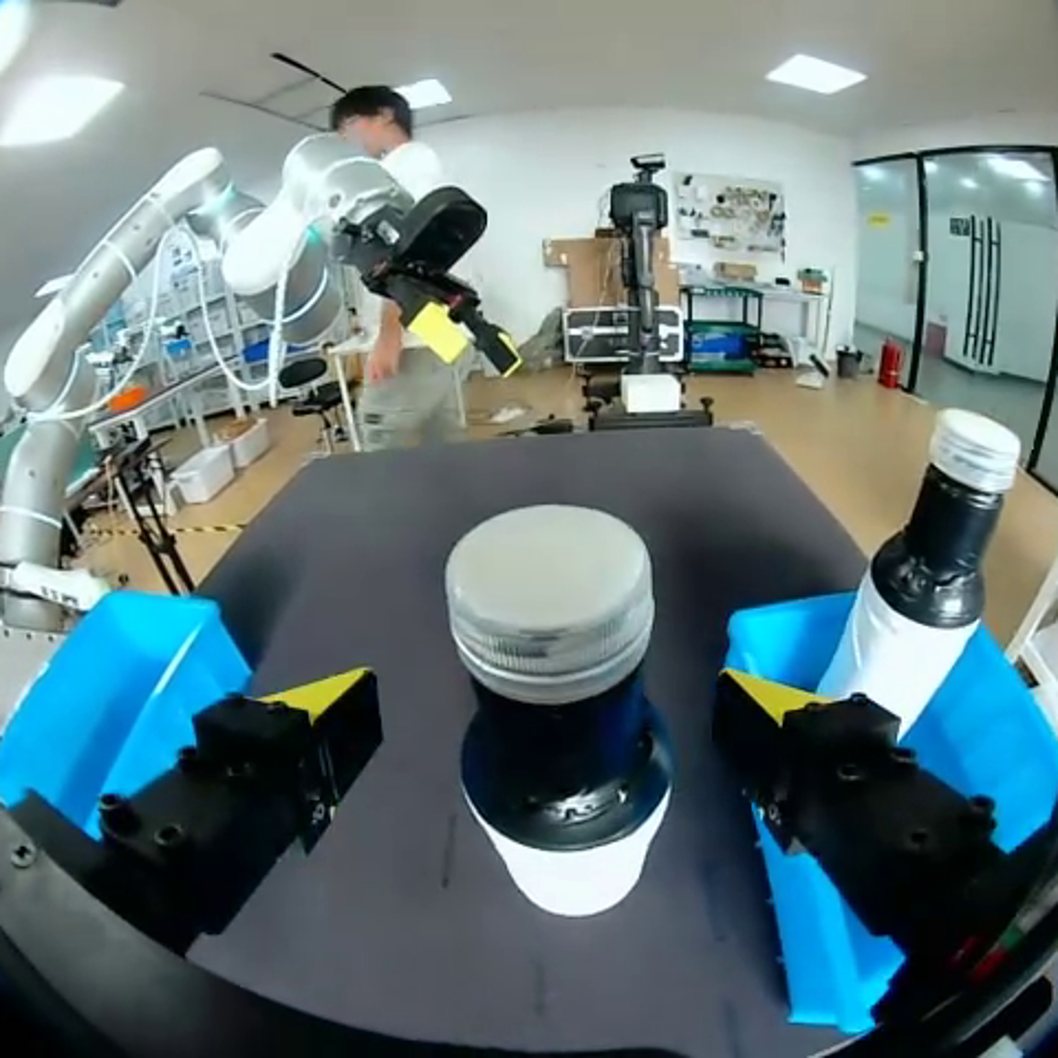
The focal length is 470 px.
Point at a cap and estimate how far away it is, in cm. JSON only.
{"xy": [552, 607], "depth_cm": 7.7}
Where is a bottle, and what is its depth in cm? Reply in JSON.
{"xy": [918, 605], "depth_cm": 14.7}
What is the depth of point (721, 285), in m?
3.591
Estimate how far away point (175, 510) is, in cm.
207.7
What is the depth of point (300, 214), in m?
0.340
